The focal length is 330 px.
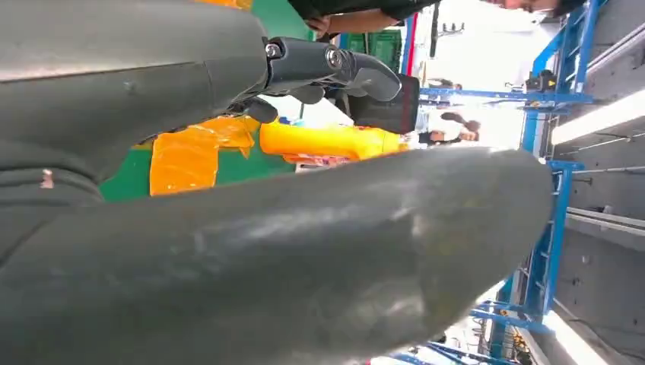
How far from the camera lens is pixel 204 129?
0.460 meters

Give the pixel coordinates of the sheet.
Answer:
(190,152)

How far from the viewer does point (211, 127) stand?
478 mm
